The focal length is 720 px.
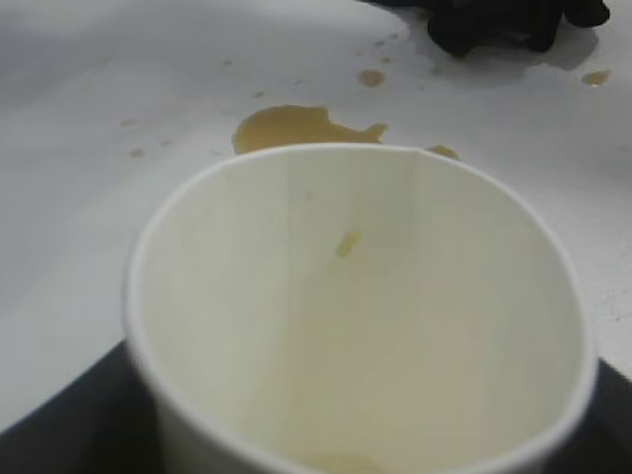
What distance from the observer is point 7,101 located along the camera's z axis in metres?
0.287

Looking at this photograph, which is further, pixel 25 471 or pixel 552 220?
pixel 552 220

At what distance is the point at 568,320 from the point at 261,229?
5.5 centimetres

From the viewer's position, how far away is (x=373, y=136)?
0.868ft

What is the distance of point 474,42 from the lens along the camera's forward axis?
286mm

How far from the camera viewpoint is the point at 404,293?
0.444 feet

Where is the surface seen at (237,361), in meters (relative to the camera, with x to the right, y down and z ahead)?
(-0.015, 0.023, 0.140)

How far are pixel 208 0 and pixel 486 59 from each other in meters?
0.133

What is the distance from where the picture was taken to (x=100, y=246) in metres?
0.233

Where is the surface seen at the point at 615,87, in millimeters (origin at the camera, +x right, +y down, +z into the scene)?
(119, -59, 278)

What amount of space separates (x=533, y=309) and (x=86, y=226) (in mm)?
170

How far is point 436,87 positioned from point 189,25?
0.116 m

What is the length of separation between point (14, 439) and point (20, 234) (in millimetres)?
167

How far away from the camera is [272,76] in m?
0.293

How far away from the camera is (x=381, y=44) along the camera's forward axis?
306 millimetres

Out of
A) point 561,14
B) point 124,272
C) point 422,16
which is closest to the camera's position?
point 124,272

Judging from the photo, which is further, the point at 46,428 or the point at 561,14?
the point at 561,14

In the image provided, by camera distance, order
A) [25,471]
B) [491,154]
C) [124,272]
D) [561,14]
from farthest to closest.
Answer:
[561,14]
[491,154]
[124,272]
[25,471]

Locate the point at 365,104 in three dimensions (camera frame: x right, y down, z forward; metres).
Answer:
(0.019, -0.052, 0.277)

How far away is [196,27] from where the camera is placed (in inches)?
12.59

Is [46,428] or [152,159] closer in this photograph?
[46,428]

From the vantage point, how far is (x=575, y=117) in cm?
26.7

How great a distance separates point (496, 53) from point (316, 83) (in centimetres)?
7.8
